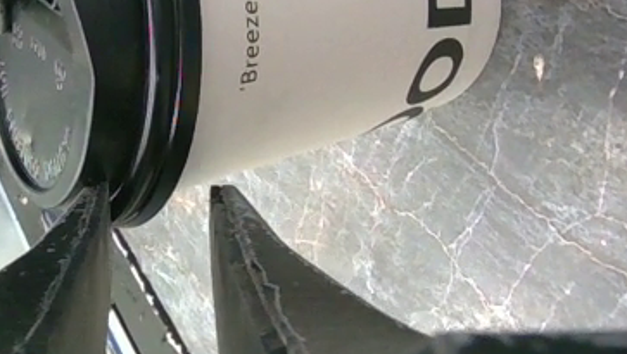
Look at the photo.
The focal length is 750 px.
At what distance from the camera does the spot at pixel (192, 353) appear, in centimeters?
37.0 centimeters, roughly.

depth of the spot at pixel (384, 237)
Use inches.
9.9 inches or so.

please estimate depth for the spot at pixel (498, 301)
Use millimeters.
Somewhere near 223 millimeters.

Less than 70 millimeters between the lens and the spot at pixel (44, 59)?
No.

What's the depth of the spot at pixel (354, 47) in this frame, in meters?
Looks like 0.163 meters.

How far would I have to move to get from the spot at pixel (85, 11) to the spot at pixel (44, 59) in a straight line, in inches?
~1.2 inches

